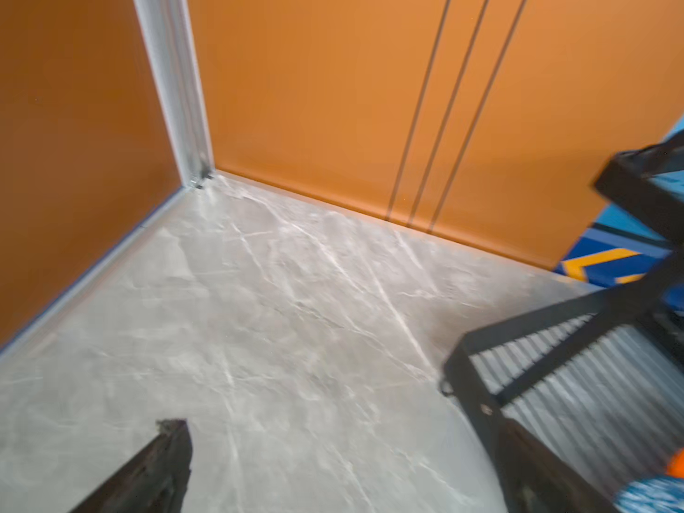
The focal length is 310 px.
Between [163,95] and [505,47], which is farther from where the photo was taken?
[163,95]

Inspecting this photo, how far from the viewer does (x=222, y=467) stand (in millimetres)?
261

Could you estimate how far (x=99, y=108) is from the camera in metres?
0.370

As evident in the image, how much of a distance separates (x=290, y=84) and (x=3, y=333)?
1.381 ft

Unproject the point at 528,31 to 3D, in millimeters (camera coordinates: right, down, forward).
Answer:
(198, -223, 332)

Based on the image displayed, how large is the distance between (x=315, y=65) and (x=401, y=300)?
30.8cm

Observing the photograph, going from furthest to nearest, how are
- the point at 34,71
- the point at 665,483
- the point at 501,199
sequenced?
the point at 501,199, the point at 34,71, the point at 665,483

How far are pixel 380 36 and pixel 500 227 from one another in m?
0.302

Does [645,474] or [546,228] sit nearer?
[645,474]

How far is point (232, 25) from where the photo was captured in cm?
41.2

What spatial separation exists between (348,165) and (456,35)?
20.9cm

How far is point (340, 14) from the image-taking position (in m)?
0.370

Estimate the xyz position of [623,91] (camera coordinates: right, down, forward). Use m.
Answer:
(0.305, -0.167, 0.337)

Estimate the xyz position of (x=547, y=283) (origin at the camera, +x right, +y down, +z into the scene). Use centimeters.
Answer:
(30.6, 3.7, 46.1)

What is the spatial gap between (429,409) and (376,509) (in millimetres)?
98

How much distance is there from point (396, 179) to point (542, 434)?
347 millimetres

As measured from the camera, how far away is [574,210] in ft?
1.410

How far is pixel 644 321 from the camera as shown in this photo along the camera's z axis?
0.378m

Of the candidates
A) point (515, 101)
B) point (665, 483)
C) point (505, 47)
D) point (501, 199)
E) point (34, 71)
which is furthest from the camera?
point (501, 199)

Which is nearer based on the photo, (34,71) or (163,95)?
(34,71)

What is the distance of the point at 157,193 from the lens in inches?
19.43

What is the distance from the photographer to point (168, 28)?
0.414 m

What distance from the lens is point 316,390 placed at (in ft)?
1.024
